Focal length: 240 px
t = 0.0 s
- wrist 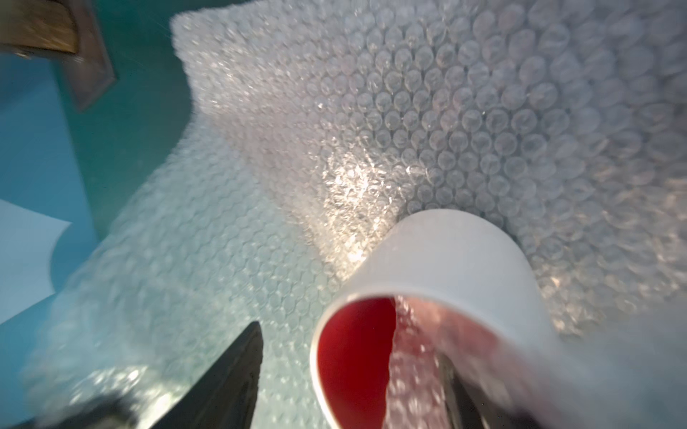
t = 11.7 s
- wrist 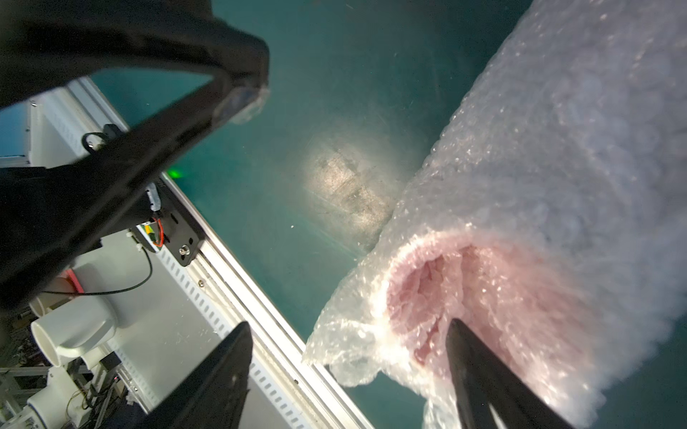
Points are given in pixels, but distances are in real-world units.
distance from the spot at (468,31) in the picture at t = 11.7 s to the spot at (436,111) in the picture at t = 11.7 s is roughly 4.5 centimeters
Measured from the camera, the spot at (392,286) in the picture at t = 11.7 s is 11.3 centimeters away.
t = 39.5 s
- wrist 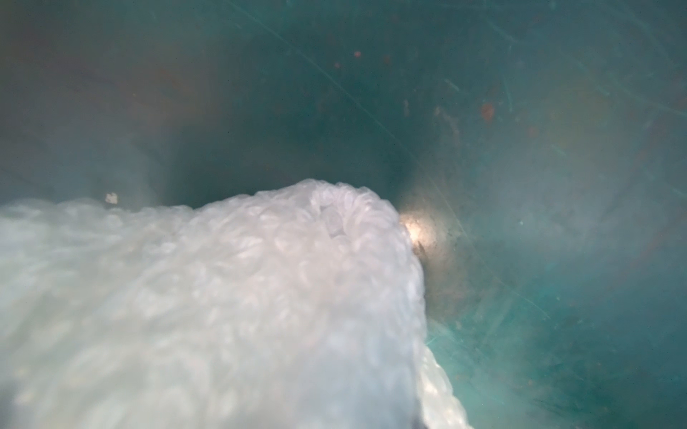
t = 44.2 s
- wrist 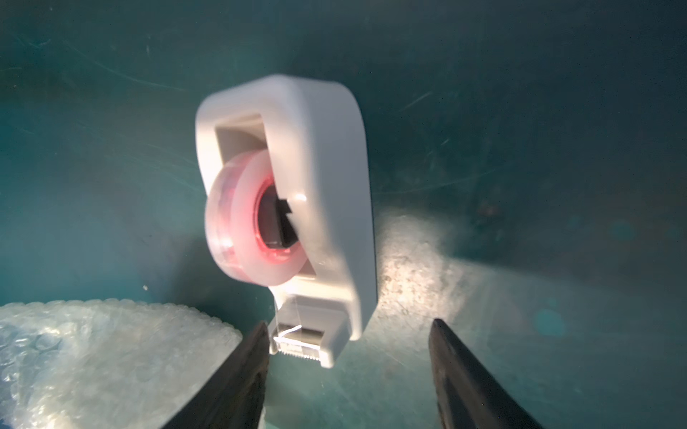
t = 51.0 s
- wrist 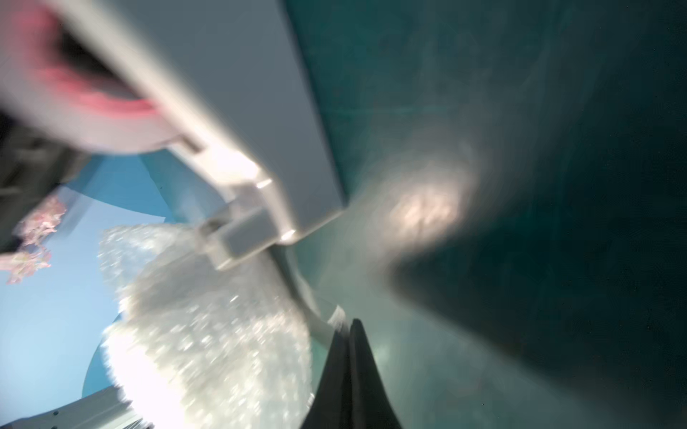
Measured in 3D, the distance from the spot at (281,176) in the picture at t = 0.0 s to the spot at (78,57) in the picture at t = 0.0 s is 33.7 centimeters.
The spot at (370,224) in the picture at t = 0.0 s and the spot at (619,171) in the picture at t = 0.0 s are 11.5 centimeters apart.
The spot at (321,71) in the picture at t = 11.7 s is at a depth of 18.9 centimeters.
